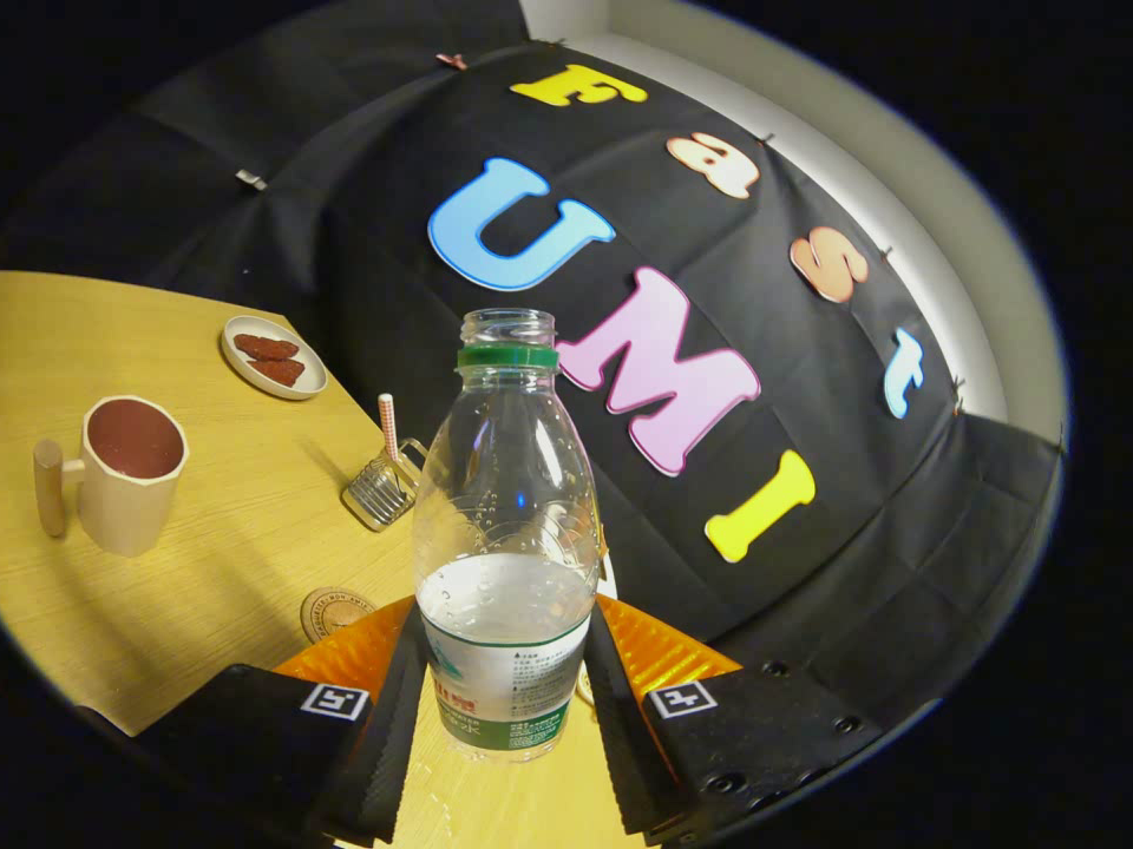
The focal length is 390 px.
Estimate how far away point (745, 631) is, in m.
0.736
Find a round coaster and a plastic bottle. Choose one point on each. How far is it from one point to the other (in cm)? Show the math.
Round coaster: pixel (334, 605), depth ≈ 29.8 cm
Plastic bottle: pixel (506, 508), depth ≈ 10.0 cm
Difference in the image plane ≈ 22.3 cm
Depth difference = 29.8 - 10.0 = 19.8 cm
Distance = √(difference in the image plane² + depth difference²) = √(22.3² + 19.8²) = 29.8 cm
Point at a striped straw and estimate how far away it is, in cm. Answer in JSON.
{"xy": [386, 399], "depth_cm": 36.8}
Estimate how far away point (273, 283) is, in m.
0.745
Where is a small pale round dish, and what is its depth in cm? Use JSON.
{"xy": [249, 326], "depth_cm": 54.9}
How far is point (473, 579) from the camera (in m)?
0.099
